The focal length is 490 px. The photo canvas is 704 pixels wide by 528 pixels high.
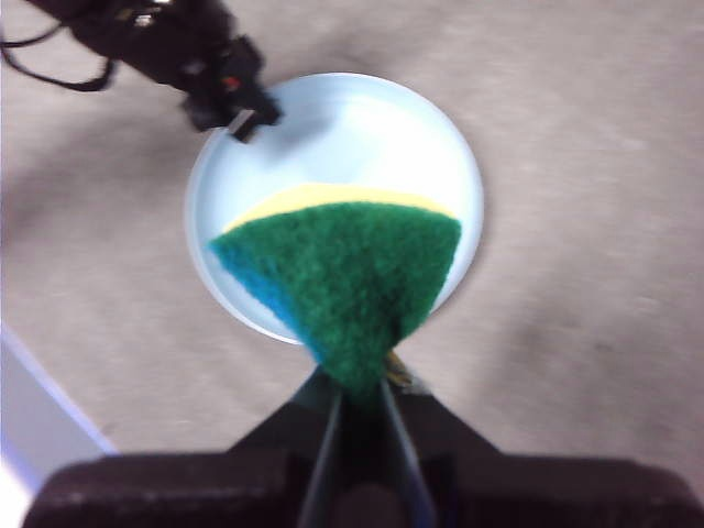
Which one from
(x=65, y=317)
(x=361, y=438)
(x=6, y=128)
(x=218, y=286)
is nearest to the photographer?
(x=361, y=438)

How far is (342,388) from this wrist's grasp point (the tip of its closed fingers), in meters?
0.030

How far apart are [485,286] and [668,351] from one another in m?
0.123

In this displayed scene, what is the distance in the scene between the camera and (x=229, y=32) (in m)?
0.300

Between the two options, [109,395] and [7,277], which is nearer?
[109,395]

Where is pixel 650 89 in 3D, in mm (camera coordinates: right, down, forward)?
(236, -141, 405)

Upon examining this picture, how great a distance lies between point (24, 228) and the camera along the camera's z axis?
1.257 ft

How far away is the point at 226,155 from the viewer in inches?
14.61

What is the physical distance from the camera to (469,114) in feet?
1.331

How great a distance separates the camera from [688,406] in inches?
12.31

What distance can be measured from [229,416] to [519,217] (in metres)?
0.248

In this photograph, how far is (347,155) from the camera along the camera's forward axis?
0.387 metres

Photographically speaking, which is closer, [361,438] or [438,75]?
[361,438]

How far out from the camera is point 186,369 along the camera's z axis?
33.8 cm

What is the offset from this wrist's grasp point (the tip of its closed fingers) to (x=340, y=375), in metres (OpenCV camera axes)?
(-0.004, -0.003, -0.032)

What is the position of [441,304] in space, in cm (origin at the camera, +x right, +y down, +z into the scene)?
(5.6, 2.9, 34.5)

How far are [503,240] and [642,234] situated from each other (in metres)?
0.099

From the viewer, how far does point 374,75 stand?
42.5cm

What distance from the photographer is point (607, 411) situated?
12.35 inches

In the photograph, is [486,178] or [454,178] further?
[486,178]

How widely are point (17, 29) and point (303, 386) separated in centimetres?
53.5

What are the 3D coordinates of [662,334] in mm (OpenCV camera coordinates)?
(200, 48, 330)

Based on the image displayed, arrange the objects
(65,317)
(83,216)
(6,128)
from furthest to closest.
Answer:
(6,128) → (83,216) → (65,317)

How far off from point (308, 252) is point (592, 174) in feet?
1.136

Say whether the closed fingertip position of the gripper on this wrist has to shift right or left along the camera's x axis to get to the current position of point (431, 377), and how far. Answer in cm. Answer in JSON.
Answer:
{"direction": "right", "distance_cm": 4.7}

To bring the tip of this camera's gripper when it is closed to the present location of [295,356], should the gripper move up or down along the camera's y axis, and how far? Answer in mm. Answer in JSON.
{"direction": "down", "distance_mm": 38}

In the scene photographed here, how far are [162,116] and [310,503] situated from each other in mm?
412
